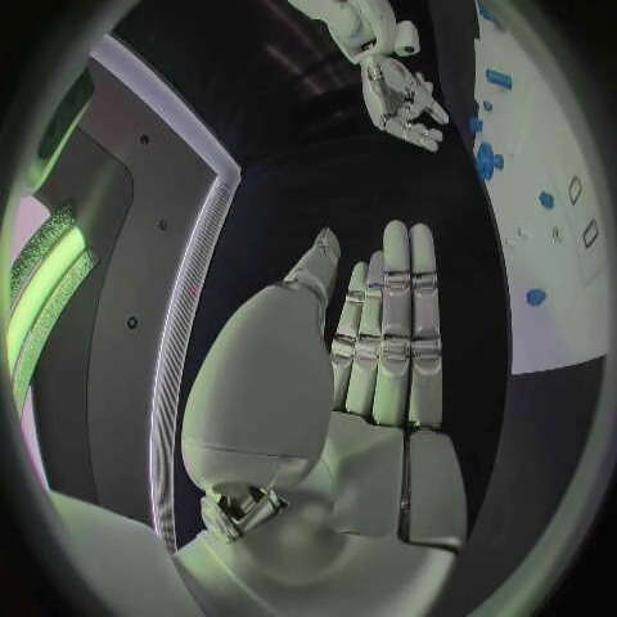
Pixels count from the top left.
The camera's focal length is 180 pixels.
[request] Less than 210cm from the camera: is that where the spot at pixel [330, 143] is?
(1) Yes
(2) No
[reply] (1) Yes
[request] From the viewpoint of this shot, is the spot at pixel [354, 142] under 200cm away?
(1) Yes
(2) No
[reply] (1) Yes
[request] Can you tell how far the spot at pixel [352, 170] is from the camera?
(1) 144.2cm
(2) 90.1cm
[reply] (2) 90.1cm
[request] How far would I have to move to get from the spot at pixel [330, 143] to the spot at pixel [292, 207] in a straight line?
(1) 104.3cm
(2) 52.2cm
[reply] (2) 52.2cm
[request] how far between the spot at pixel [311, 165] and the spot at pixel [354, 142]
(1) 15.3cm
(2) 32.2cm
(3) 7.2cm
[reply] (2) 32.2cm
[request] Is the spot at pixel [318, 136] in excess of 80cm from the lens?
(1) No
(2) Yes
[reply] (2) Yes
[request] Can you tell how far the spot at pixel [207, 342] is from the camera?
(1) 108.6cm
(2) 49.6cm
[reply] (1) 108.6cm
